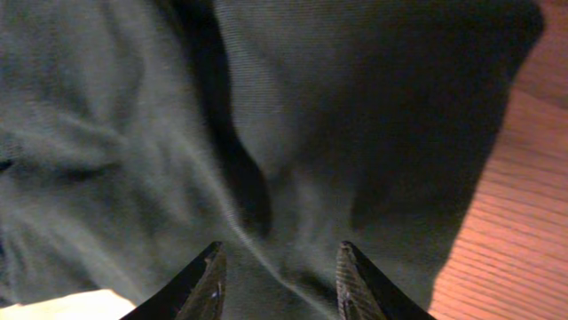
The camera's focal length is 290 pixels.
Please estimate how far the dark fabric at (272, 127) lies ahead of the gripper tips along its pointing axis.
5.2 cm
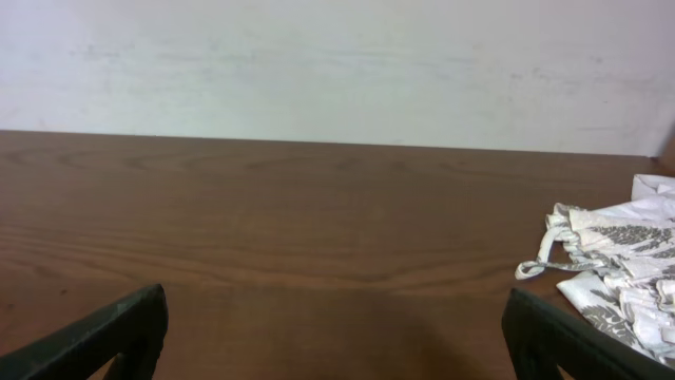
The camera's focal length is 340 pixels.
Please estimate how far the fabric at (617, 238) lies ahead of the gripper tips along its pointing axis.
24.0 cm
